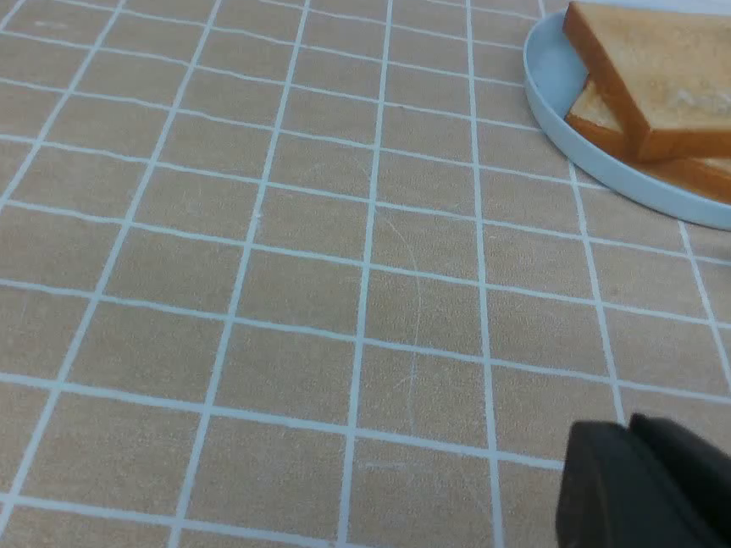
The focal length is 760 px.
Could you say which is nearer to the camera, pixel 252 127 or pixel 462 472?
pixel 462 472

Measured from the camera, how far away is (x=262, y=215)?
311mm

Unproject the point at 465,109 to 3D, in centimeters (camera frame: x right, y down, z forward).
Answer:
(5.0, -8.3, 39.2)

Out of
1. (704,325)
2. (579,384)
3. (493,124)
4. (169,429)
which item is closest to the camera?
(169,429)

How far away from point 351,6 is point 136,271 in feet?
0.79

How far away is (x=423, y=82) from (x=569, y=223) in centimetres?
11.4

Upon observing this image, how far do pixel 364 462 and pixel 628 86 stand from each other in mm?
231

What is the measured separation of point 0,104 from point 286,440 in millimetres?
204

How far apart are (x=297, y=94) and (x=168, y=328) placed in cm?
15.9

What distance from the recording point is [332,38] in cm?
41.7

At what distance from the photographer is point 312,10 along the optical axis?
17.07 inches

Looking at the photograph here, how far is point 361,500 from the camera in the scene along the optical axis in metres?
0.23

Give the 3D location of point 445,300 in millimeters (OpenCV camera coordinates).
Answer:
(31, 10, 297)

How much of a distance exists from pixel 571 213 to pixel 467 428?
13.4 cm

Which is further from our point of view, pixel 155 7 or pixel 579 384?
pixel 155 7

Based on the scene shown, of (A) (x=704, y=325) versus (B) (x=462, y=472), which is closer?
(B) (x=462, y=472)

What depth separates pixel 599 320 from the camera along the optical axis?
306mm

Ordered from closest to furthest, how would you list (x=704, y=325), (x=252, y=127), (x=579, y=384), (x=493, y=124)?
(x=579, y=384) → (x=704, y=325) → (x=252, y=127) → (x=493, y=124)

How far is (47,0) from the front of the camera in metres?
0.39

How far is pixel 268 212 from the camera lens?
0.31 m

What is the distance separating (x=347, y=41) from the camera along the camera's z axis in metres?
0.42

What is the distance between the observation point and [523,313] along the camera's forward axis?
0.30 meters

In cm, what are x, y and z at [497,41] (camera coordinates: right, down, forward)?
(7.6, -13.3, 44.7)
